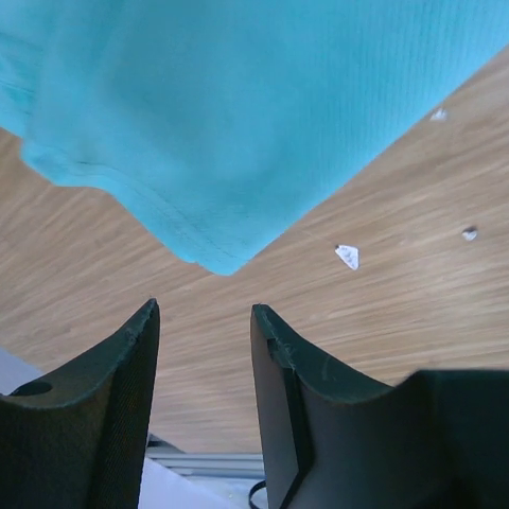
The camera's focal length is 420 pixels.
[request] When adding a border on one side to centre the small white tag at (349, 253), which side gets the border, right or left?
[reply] right
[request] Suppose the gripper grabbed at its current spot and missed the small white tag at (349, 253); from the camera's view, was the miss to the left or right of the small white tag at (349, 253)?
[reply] left
